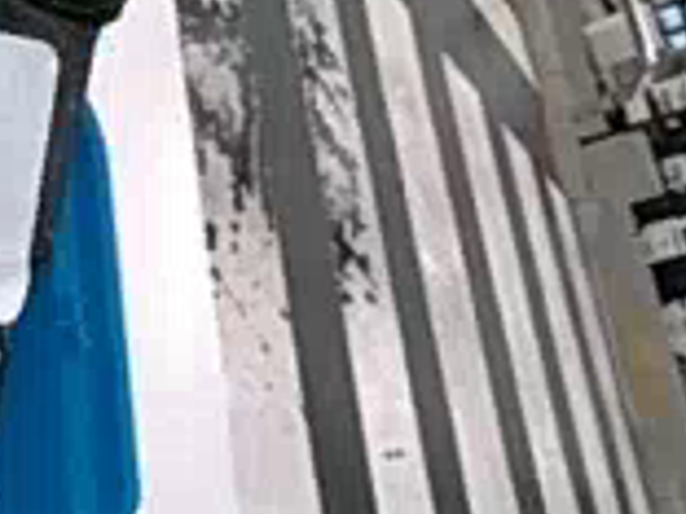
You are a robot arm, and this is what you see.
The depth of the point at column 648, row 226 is 7.80m.
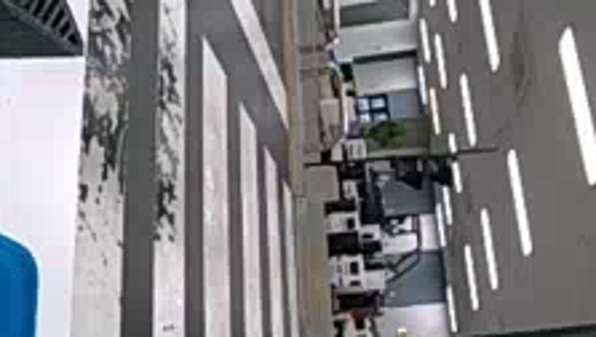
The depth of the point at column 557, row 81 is 4.97m.
